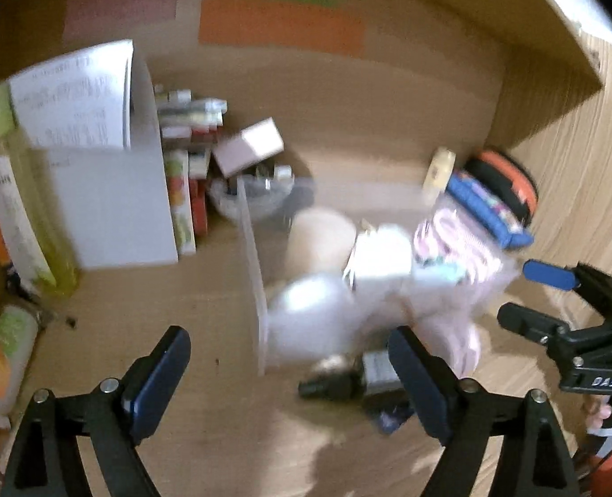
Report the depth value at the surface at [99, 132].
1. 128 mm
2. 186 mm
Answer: 1. 128 mm
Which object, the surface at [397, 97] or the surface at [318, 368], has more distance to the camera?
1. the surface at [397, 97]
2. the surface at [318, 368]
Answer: 1. the surface at [397, 97]
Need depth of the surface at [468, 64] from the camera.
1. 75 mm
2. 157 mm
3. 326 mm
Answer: 3. 326 mm
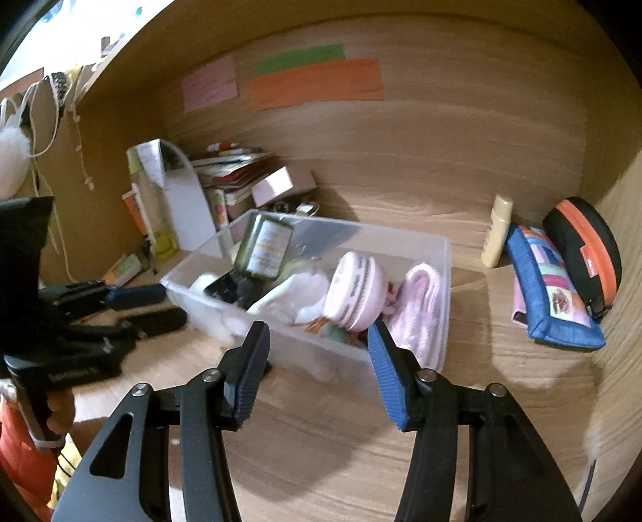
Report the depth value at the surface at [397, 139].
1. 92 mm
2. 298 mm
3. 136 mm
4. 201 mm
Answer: 2. 298 mm
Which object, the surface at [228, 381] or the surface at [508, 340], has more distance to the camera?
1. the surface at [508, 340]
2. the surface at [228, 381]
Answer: 1. the surface at [508, 340]
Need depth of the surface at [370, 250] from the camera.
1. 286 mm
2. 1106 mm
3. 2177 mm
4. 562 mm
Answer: 1. 286 mm
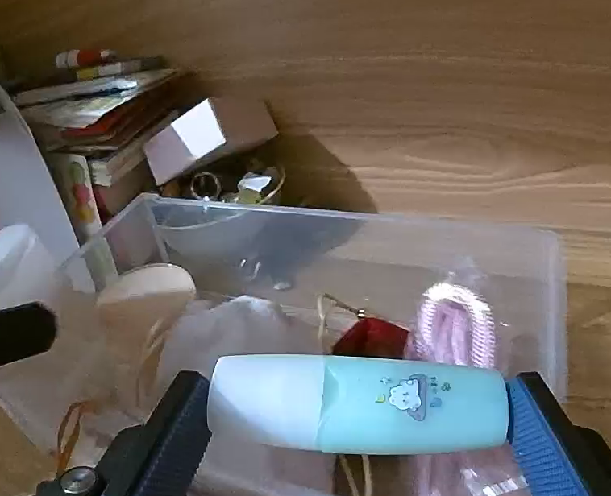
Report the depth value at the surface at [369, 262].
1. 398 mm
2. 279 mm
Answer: 2. 279 mm
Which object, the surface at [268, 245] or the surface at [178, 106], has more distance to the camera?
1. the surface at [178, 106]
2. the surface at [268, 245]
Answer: 1. the surface at [178, 106]
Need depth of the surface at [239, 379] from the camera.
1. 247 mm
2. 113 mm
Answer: 2. 113 mm
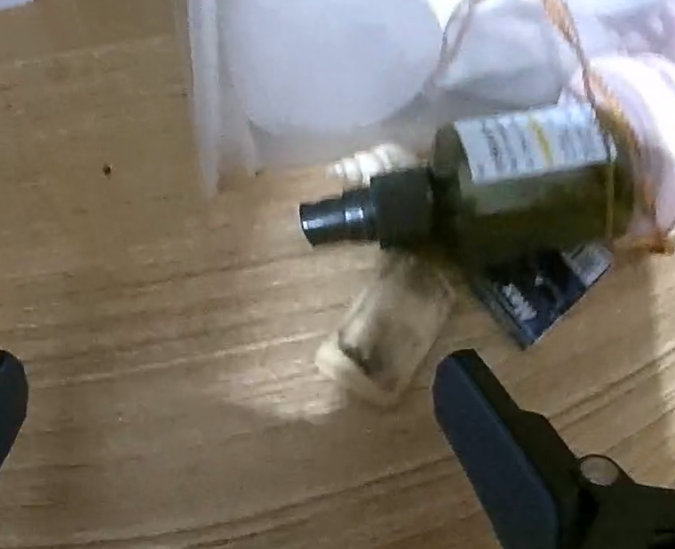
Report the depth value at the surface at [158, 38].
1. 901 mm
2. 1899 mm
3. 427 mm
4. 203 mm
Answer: 4. 203 mm
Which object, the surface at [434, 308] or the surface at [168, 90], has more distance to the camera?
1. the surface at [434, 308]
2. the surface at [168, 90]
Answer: 2. the surface at [168, 90]
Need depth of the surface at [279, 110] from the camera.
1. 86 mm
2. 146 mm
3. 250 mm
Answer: 2. 146 mm
